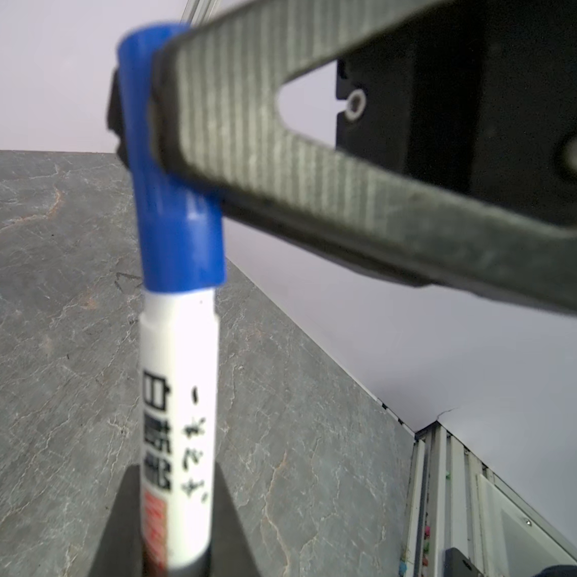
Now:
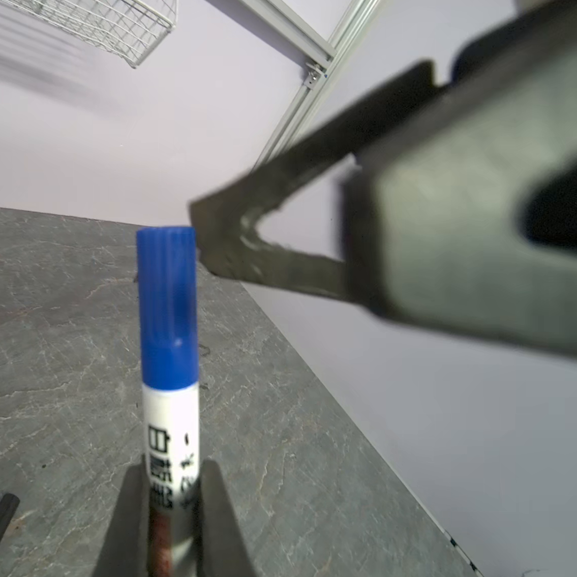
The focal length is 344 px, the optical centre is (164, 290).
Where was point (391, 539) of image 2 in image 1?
[335, 420]
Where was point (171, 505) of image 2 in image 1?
moved
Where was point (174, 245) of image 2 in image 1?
moved
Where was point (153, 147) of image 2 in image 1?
[38, 46]
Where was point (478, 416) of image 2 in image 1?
[401, 292]
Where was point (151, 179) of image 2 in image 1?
[45, 91]
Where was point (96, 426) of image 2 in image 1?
[21, 392]
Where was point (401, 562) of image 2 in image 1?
[346, 438]
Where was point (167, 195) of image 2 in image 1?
[70, 110]
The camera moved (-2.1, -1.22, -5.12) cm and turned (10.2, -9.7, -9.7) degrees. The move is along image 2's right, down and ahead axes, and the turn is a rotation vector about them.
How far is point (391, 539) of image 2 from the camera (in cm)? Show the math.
Same point in image 1: (335, 420)
Lens distortion: small, but non-square pixels can throw off triangulation
Depth ≈ 42.0 cm
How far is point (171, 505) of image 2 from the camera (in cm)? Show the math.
Same point in image 1: it moved, so can't triangulate
Depth ≈ 8.0 cm
